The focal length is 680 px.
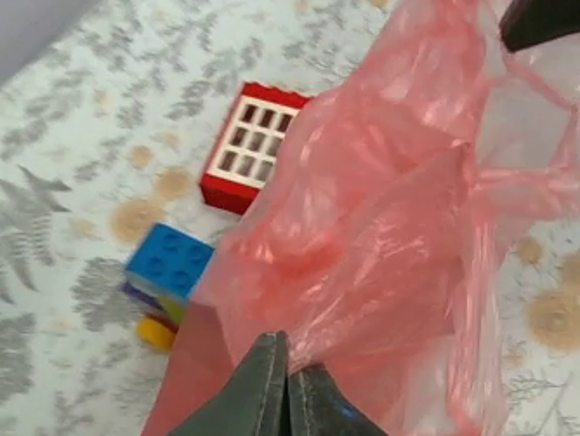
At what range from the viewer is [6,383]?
1.522ft

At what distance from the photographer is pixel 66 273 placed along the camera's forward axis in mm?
501

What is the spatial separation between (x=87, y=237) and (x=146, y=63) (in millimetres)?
165

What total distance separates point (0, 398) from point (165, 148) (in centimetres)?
22.3

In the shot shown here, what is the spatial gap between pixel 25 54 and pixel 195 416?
571 mm

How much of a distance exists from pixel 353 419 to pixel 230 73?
0.511 metres

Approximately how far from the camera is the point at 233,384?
0.109 meters

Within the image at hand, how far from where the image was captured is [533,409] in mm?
443

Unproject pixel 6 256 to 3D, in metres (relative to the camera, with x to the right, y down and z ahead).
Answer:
(-0.212, 0.029, 0.509)

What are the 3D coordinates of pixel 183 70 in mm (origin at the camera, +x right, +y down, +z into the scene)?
(-89, -123, 584)

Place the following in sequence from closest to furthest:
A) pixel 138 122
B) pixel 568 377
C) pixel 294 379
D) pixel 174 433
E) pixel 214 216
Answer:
pixel 174 433 → pixel 294 379 → pixel 568 377 → pixel 214 216 → pixel 138 122

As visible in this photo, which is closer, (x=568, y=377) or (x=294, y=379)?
(x=294, y=379)

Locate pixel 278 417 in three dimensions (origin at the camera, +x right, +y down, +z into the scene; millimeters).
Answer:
(-2, 28, 94)

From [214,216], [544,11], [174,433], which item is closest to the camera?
[174,433]

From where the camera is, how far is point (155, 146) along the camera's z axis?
550 mm

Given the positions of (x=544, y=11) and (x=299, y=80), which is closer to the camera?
(x=544, y=11)

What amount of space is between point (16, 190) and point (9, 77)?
0.115 m

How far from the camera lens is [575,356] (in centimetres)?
45.8

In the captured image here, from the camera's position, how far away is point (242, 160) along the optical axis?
50.1 centimetres

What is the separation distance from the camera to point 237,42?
595 millimetres

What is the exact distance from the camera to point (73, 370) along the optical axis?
0.466 meters

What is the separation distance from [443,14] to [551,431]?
31.8 centimetres

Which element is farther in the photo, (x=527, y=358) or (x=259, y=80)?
(x=259, y=80)
